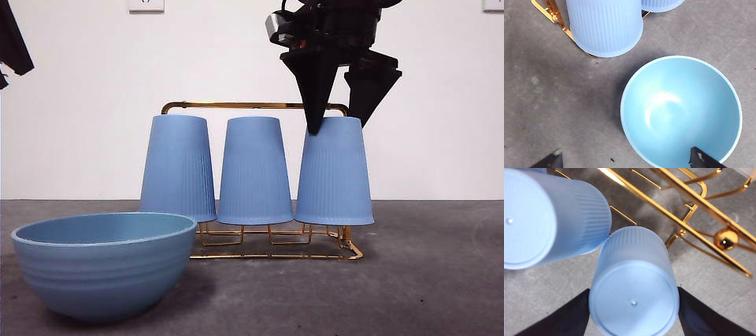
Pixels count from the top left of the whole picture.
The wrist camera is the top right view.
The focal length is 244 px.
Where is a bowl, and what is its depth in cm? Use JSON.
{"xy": [682, 113], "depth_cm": 30.1}
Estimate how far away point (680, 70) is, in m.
0.280
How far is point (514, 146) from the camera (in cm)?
29.1
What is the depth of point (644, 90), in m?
0.287
